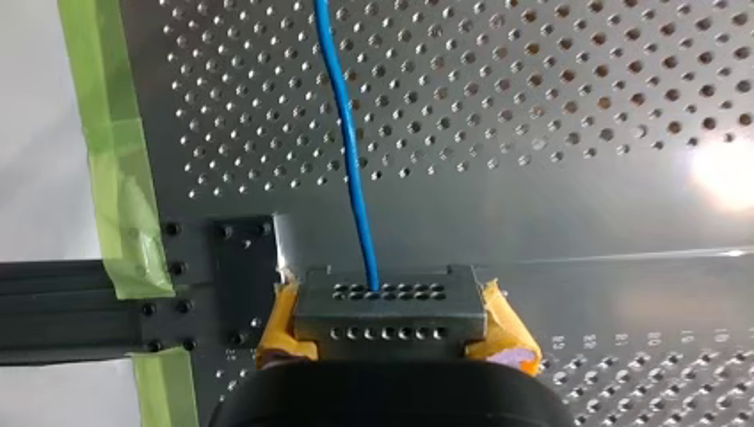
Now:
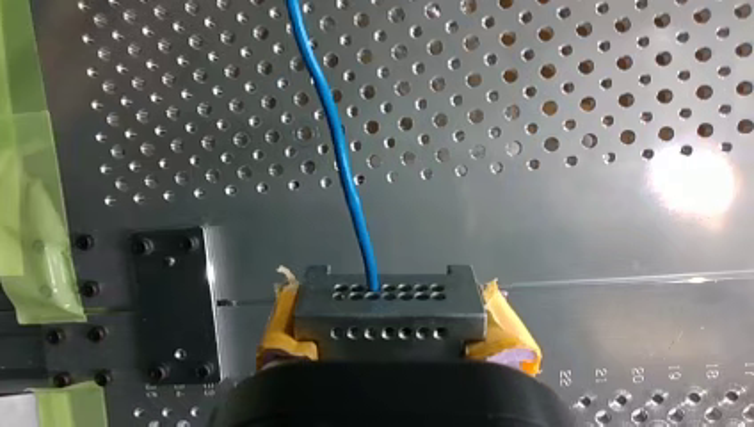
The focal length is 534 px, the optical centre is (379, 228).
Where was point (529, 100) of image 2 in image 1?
[552, 101]
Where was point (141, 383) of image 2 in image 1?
[222, 348]
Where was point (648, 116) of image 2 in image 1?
[658, 112]
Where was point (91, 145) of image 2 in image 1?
[176, 147]
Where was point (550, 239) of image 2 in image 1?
[572, 221]
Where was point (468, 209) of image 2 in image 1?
[500, 196]
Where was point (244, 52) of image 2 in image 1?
[305, 66]
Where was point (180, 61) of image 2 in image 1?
[251, 74]
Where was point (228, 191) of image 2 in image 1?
[293, 184]
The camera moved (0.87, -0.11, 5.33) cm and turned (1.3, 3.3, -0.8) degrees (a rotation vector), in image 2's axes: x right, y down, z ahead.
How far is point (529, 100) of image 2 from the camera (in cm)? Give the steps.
In image 1: (552, 101)
Lens distortion: small
With the camera's turn undone = (552, 101) rotated by (-1.3, -3.3, 0.8) degrees = (519, 118)
Parallax in y = 118 - 100 = 18 px
Pixels from centre = 118 - 228 = -110 px
Depth = (focal length * move down - pixels from centre * move ahead) / parallax = (534 * (-0.11) - (-110) * 5.33) / 18 = (-58.74 - (-586.3)) / 18 = 527.56 / 18 = 29.3 cm
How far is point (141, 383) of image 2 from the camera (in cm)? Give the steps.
In image 1: (222, 348)
Lens distortion: small
With the camera's turn undone = (222, 348) rotated by (-1.3, -3.3, 0.8) degrees = (185, 361)
Parallax in x = 185 - 141 = 44 px
Pixels from centre = 185 - 379 = -194 px
Depth = (focal length * move right - pixels from centre * move ahead) / parallax = (534 * 0.87 - (-194) * 5.33) / 44 = (464.58 - (-1034.02)) / 44 = 1498.6 / 44 = 34.1 cm
